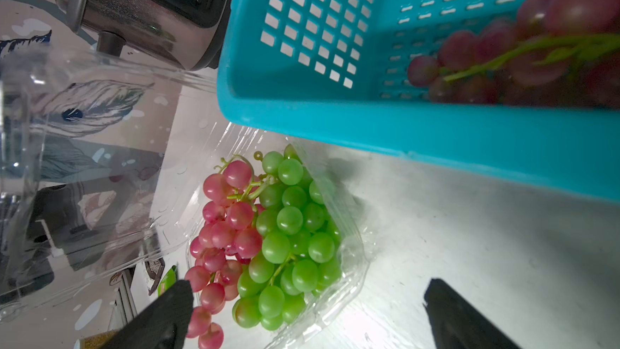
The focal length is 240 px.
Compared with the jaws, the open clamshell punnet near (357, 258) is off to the right.
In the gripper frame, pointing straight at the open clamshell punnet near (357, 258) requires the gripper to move down.
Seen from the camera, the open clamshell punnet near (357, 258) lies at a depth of 17 centimeters.
